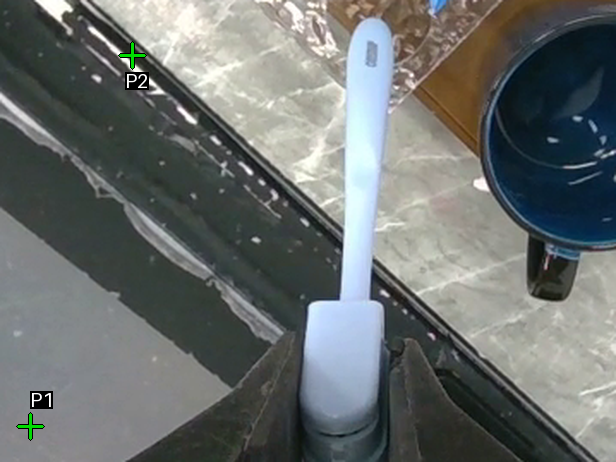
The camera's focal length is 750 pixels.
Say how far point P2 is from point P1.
25.4 cm.

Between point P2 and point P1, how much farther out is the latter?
9.9 cm.

